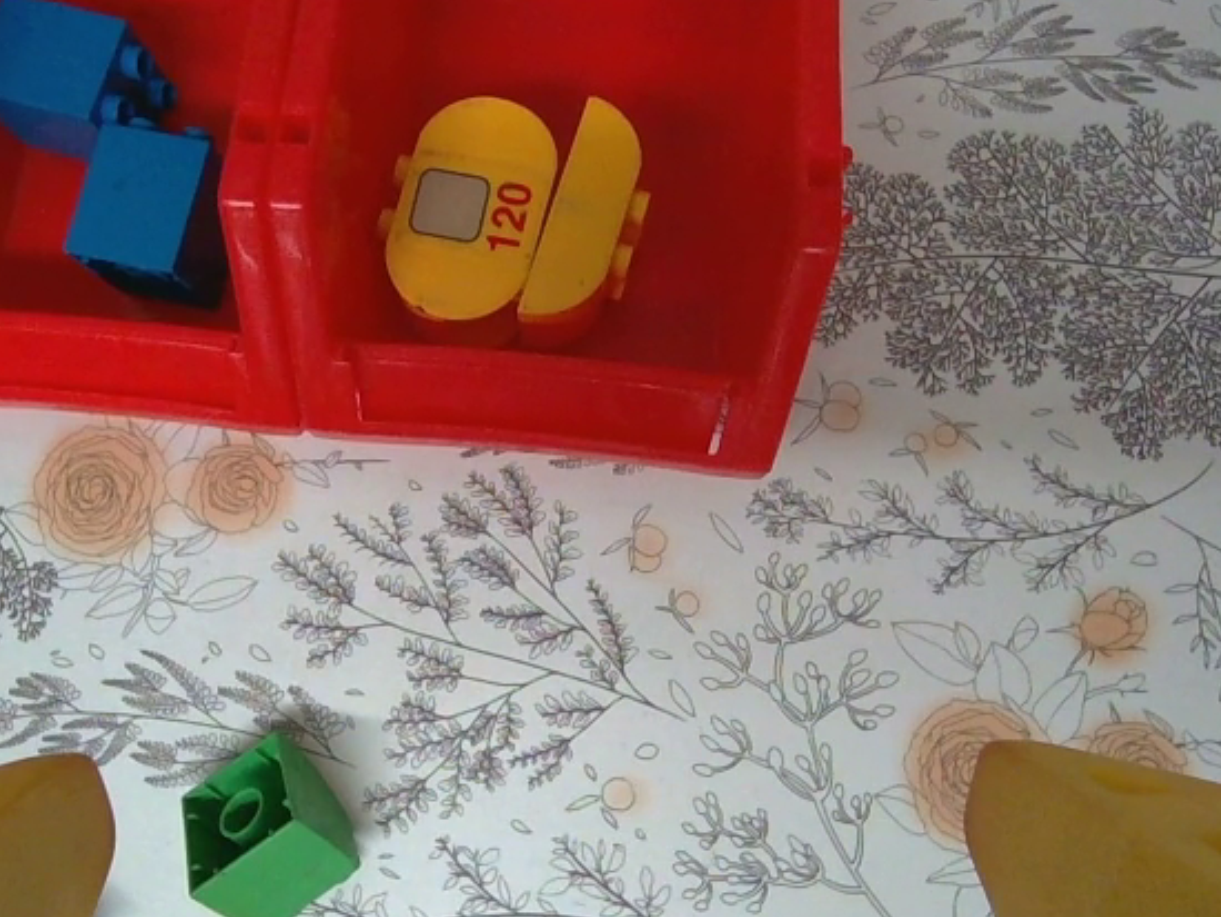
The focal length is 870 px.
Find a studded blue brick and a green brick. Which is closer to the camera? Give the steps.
Studded blue brick: at (63, 69), depth ≈ 23.9 cm
Green brick: at (269, 840), depth ≈ 20.7 cm
Compare the depths: 20.7 < 23.9
Closer: green brick
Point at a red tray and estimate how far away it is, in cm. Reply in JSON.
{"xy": [309, 47], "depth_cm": 18.8}
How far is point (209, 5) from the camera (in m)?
0.276
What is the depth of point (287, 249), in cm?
18.9
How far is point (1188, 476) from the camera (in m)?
0.243
